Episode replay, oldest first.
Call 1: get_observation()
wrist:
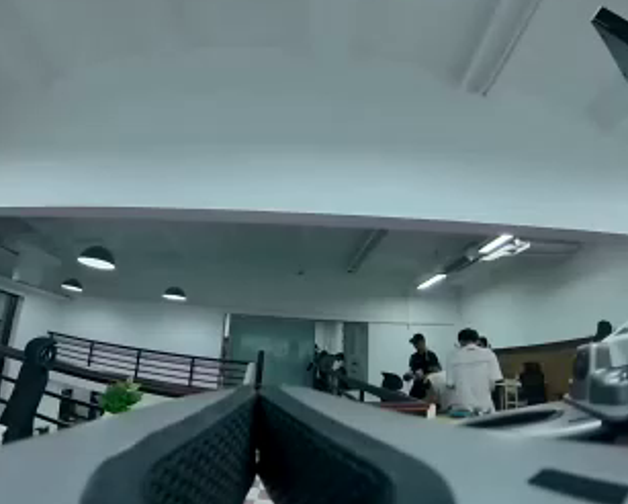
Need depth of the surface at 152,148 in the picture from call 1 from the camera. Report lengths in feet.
About 7.0 feet
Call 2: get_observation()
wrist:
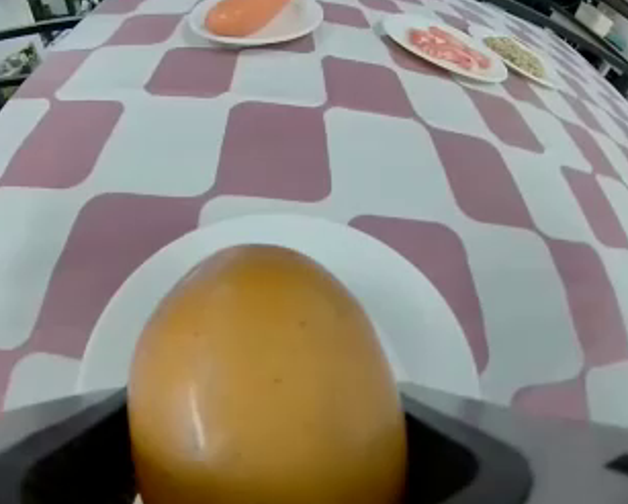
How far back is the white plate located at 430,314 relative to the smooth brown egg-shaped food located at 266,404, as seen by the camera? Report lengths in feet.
About 0.2 feet
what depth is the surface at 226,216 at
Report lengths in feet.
About 0.5 feet
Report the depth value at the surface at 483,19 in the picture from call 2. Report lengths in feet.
About 1.6 feet
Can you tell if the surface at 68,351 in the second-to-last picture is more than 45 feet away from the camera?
No
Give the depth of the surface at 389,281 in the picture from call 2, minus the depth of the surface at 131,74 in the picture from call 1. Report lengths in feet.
-7.3 feet
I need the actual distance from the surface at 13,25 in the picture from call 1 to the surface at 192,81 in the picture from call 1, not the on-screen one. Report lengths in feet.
About 6.4 feet
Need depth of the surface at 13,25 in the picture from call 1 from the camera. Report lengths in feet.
About 5.3 feet
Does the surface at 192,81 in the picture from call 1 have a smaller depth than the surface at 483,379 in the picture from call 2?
No
